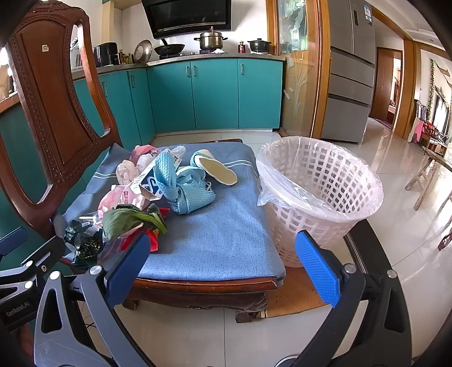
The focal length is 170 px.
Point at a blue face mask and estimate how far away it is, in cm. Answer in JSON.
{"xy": [186, 191], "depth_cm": 27.7}
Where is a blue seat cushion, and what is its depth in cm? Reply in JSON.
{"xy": [222, 241], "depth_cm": 24.0}
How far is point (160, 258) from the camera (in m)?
0.216
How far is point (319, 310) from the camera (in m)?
0.431
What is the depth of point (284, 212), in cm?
28.2
